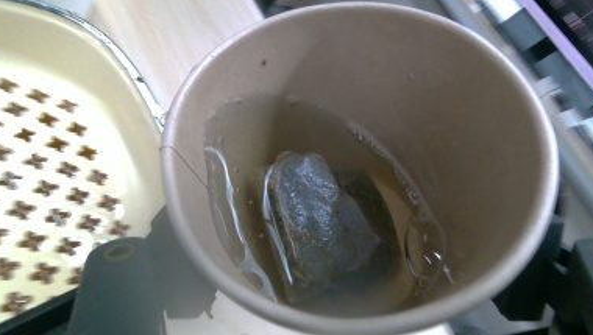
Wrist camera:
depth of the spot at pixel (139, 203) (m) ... 0.154
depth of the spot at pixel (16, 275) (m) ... 0.119
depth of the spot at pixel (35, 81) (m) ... 0.152
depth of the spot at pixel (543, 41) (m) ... 1.776
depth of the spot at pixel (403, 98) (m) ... 0.107
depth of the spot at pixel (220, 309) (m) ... 0.256
